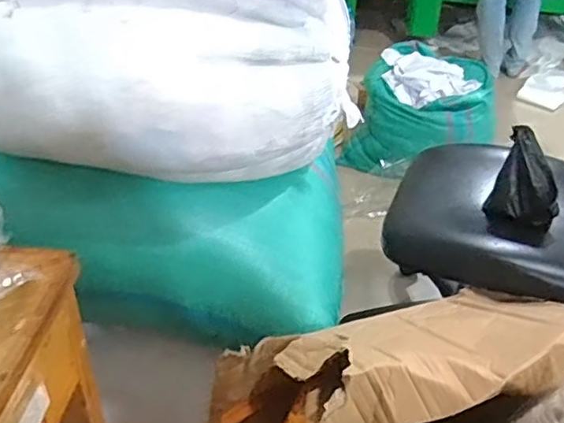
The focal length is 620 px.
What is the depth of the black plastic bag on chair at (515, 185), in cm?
123.2
